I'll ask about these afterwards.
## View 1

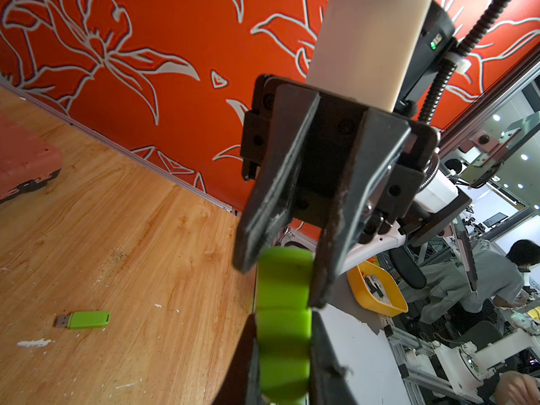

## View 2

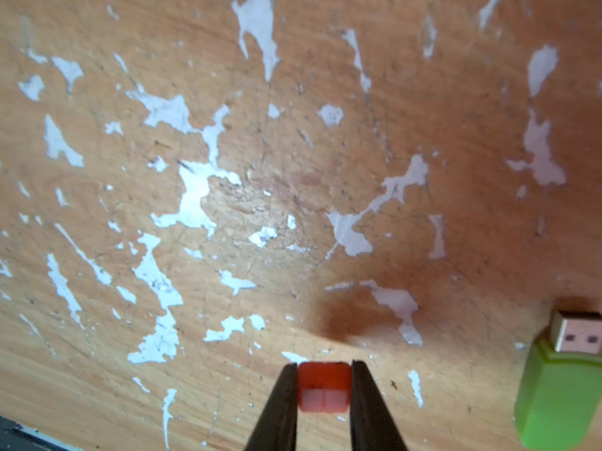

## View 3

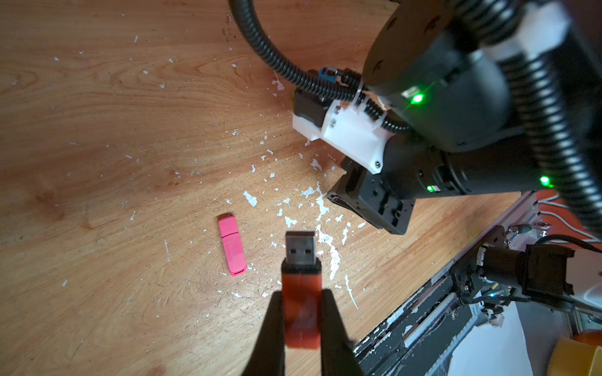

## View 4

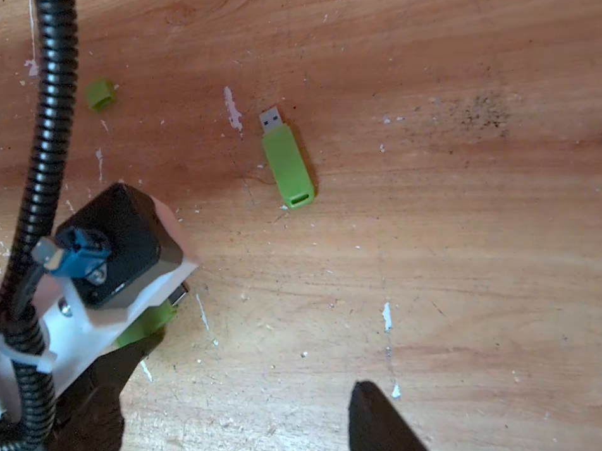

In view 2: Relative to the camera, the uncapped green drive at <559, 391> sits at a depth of 8.8 cm.
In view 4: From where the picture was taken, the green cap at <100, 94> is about 27.2 cm away.
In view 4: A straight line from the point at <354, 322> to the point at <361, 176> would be 7.3 cm long.
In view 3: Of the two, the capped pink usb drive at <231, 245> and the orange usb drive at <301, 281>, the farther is the capped pink usb drive.
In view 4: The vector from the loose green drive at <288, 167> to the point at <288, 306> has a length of 7.3 cm.
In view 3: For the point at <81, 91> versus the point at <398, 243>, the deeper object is the point at <398, 243>.
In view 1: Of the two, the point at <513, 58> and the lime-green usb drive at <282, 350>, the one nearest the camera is the lime-green usb drive at <282, 350>.
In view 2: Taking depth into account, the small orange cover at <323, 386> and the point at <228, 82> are 8.9 cm apart.
